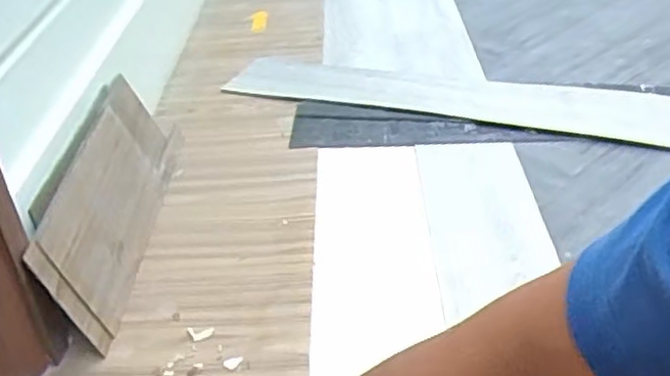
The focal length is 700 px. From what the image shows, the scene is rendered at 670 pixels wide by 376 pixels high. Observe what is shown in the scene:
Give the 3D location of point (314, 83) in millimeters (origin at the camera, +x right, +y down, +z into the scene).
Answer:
(-38, -189, 1265)

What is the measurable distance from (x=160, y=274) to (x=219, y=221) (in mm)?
121

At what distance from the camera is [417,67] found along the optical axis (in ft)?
4.179

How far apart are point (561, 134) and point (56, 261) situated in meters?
0.748

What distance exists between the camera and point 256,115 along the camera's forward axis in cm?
117.9

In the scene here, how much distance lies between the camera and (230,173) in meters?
1.054

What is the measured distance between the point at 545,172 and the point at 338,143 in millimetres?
314

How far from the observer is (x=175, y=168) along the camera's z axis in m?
1.076

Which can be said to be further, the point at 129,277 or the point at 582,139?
the point at 582,139

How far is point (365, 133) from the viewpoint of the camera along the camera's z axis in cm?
111.5

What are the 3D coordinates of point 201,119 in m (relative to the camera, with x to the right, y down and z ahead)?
(-0.222, -0.115, 1.166)

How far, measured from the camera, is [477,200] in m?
0.957

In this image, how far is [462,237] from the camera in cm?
90.2

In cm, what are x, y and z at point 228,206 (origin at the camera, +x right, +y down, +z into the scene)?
(-15.0, 2.7, 98.5)

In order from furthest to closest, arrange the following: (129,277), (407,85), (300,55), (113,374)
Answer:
(300,55)
(407,85)
(129,277)
(113,374)

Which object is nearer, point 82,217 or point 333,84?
point 82,217

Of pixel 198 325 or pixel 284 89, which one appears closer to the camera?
pixel 198 325

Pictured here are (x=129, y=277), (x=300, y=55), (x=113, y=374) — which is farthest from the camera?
(x=300, y=55)

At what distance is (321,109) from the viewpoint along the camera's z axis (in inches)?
46.38

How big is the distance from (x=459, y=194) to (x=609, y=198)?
0.648ft

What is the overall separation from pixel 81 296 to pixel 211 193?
312 millimetres

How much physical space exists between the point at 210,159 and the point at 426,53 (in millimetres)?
492

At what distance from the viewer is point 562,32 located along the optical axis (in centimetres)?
139.0
